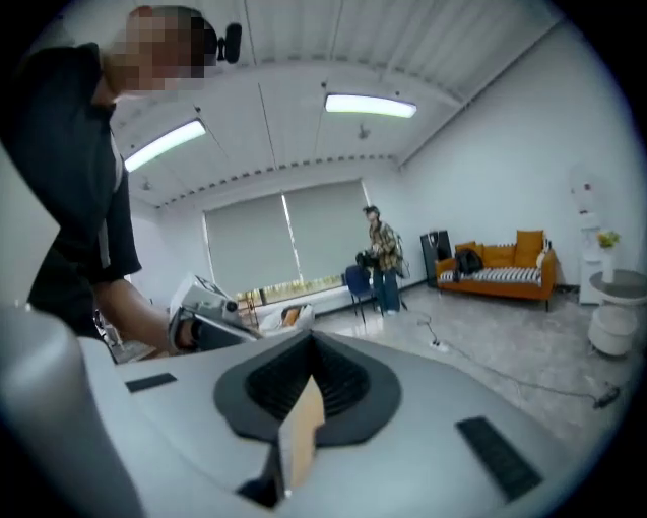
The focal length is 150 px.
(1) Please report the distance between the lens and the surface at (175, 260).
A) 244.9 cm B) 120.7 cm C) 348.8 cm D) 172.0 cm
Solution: A
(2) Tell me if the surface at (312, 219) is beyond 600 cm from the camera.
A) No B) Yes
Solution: A
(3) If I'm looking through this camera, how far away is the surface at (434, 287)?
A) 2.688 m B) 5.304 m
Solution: A
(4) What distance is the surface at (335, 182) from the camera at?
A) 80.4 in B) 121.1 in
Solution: B
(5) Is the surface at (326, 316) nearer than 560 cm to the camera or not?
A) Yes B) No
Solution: A
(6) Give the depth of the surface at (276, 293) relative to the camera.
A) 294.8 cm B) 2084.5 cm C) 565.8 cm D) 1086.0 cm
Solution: A
